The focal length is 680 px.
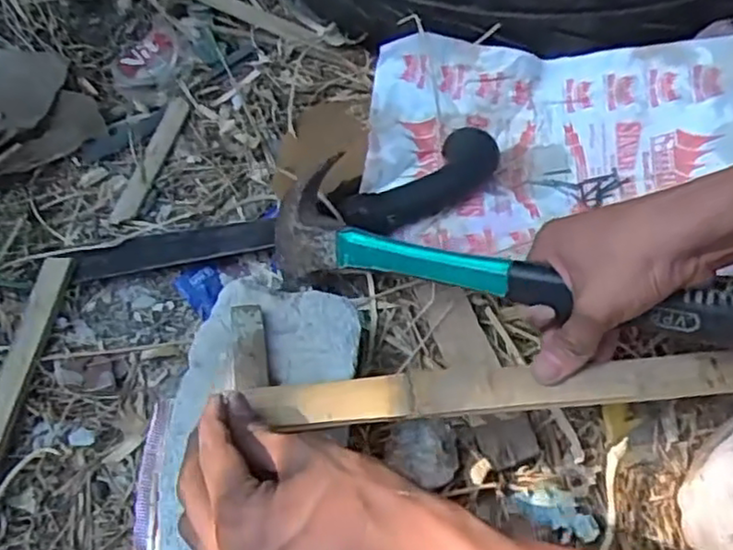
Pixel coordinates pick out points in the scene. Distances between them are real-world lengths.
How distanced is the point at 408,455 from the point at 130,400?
0.203 m

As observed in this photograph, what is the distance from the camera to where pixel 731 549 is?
1.280 feet

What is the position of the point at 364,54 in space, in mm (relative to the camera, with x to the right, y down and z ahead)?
(-2, -205, 635)

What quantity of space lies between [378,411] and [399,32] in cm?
32.2

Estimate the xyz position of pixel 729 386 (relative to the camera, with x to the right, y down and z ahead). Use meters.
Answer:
(0.215, 0.066, 0.404)

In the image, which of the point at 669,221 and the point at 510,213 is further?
the point at 510,213

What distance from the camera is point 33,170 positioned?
0.604 m

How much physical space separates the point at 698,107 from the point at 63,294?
0.515 metres

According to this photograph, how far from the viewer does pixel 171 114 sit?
24.66 inches

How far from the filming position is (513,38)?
56.1cm

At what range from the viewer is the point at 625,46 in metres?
0.556

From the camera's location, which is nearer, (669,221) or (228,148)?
(669,221)

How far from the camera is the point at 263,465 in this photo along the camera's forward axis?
32.6 cm

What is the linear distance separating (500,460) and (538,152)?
0.842 feet

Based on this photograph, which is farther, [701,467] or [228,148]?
[228,148]

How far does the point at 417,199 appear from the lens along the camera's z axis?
1.709 feet

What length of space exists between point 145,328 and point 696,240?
38.1 cm

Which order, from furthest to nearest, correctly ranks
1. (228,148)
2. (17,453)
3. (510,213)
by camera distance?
1. (228,148)
2. (510,213)
3. (17,453)

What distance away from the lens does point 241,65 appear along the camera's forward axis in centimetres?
65.9

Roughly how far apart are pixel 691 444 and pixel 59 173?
54.3cm

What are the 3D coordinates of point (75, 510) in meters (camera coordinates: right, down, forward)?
(-0.188, 0.152, 0.440)

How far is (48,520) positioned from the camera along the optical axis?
43.8 cm

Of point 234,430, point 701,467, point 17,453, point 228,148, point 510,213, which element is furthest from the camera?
point 228,148
